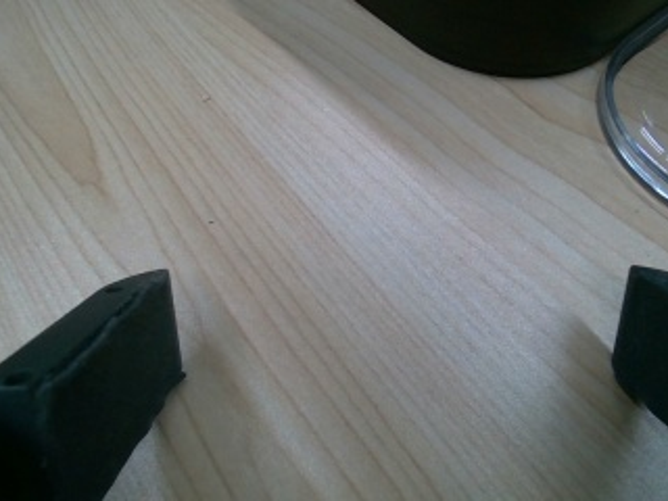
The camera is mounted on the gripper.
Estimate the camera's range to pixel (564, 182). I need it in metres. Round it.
0.11 m
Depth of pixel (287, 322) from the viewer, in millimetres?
101 mm
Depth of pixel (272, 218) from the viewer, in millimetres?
114 mm
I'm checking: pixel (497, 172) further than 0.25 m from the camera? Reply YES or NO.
NO
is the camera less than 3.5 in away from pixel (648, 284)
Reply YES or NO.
YES
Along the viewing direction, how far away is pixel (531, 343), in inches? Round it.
4 in
